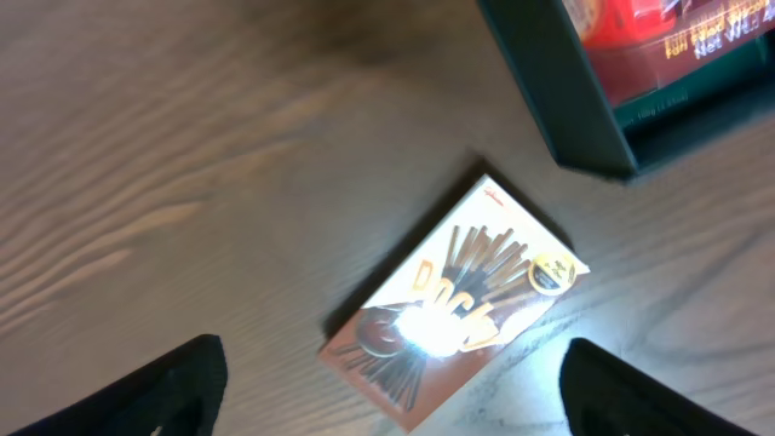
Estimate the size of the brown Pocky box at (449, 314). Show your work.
Physical size ≈ 14.4 cm
Opposite edges: (370, 399), (537, 221)
Size in the image = √((537 − 370)² + (399 − 221)²) = 244 px
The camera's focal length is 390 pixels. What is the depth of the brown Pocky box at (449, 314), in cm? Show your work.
Depth = focal length × physical size ÷ size in the image = 390 × 14.4 ÷ 244 = 23.0 cm
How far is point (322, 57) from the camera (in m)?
0.22
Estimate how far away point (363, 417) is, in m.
0.27
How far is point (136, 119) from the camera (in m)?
0.24
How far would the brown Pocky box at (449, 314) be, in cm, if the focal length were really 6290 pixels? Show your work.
Depth = focal length × physical size ÷ size in the image = 6290 × 14.4 ÷ 244 = 371.2 cm
